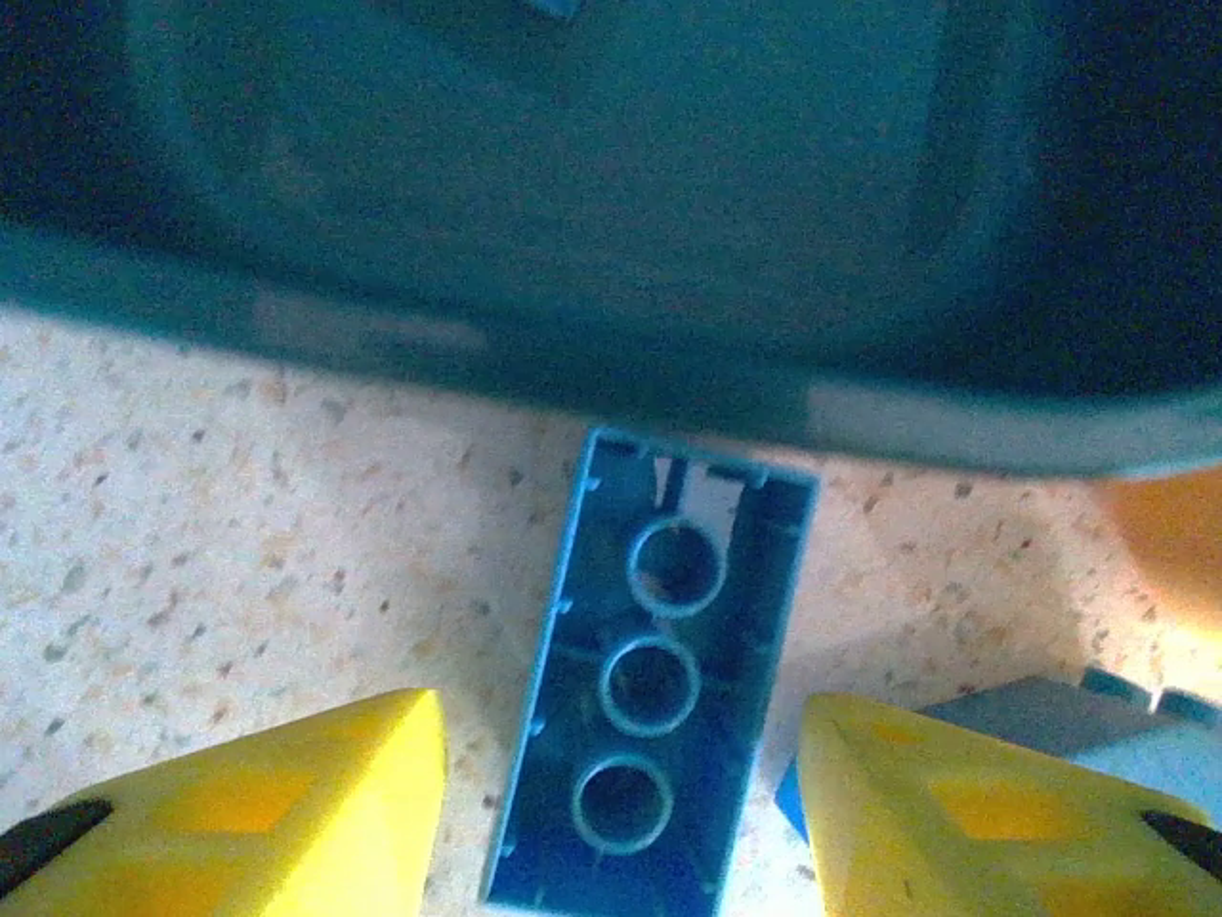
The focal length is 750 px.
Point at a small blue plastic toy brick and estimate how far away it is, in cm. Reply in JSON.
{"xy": [680, 545], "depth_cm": 10.5}
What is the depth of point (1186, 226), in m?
0.08
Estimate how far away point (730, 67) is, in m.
0.12
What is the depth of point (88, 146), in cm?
9.8
